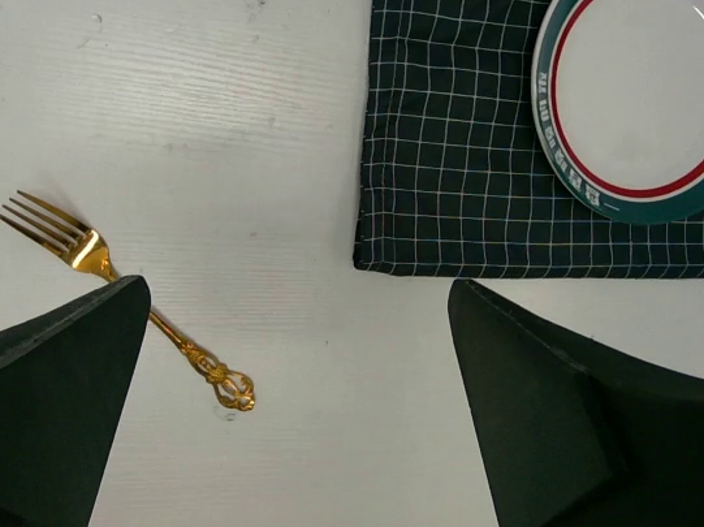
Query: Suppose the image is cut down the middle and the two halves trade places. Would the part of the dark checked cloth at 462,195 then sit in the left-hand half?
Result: yes
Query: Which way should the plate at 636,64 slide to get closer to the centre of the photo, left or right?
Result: left
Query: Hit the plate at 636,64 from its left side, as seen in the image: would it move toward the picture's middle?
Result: no
